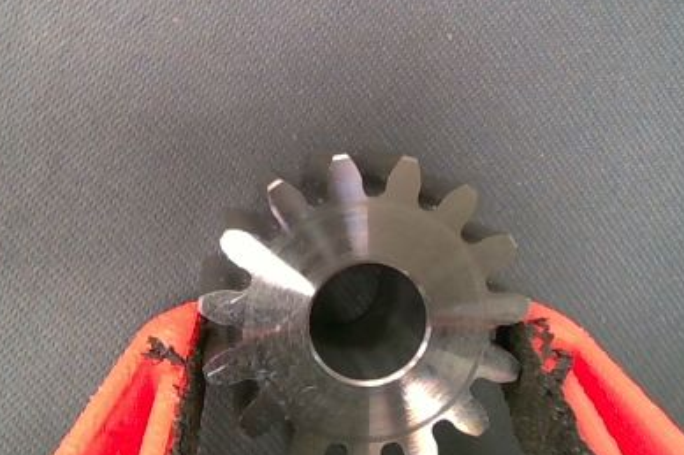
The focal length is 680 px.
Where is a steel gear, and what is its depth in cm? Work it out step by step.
Location: (349, 373)
Edge pixels: (270, 200), (450, 423)
Apparent size = √((450 - 270)² + (423 - 200)²) = 287 px
Actual size ≈ 3.6 cm
Depth = focal length × actual size / apparent size = 680 × 3.6 / 287 = 8.5 cm
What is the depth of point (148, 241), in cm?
10.7
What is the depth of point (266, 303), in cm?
8.3
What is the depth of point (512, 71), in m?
0.115
